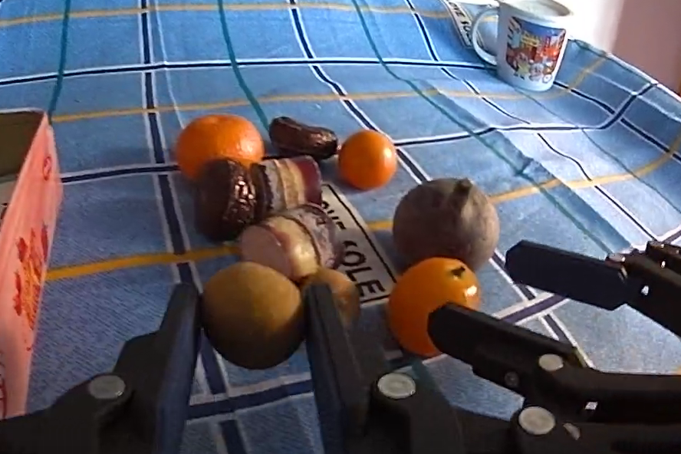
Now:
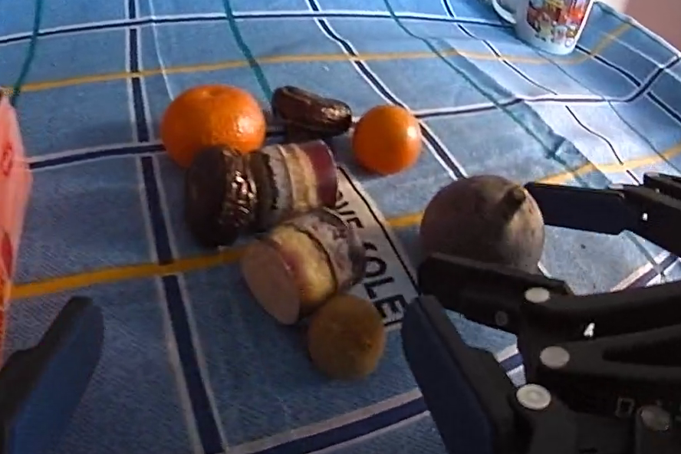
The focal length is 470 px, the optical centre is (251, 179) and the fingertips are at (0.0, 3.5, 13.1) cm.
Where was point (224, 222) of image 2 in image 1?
[228, 218]
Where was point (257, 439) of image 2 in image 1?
[254, 382]
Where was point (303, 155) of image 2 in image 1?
[293, 166]
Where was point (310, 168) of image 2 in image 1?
[299, 176]
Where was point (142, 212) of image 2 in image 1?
[159, 216]
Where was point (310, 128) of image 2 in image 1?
[301, 151]
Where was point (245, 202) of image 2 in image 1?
[245, 201]
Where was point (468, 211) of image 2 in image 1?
[428, 205]
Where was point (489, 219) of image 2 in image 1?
[445, 209]
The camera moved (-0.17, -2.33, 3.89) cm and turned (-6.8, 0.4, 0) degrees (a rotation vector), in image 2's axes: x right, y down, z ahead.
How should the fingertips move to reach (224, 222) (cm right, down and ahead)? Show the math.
Same point in image 1: (228, 218)
Lens distortion: small
Corrected for the turn = (228, 218) rotated by (6.8, -0.4, 0) degrees = (225, 162)
Parallax in y = 162 - 222 = -60 px
Pixels from centre = 162 - 179 = -17 px
Depth = (focal length · move down - pixels from centre · move ahead) / parallax = (470 · (-2.33) - (-17) · 3.89) / (-60) = (-1095.1 - (-66.13)) / (-60) = -1028.97 / (-60) = 17.1 cm
Right of the camera = (x - centre x) · depth / focal length = (224 - 251) · 17.1 / 470 = -1.0 cm
Down from the camera = (y - centre y) · depth / focal length = (222 - 179) · 17.1 / 470 = 1.6 cm
From the fingertips = (right, down, depth) - fingertips = (-1.0, 1.6, 17.1) - (0.0, 3.5, 13.1) = (-1.0, -1.9, 4.0) cm
If I closed now, would that point be between the fingertips? no
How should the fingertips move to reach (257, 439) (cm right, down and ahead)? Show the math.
Same point in image 1: (254, 382)
Lens distortion: too large to triangulate
Depth ≈ 12.3 cm
Right of the camera ≈ 0.2 cm
Down from the camera ≈ 7.6 cm
From the fingertips = (right, down, depth) - fingertips = (0.2, 7.6, 12.3) - (0.0, 3.5, 13.1) = (0.2, 4.1, -0.8) cm
If I closed now, would that point be between the fingertips? no
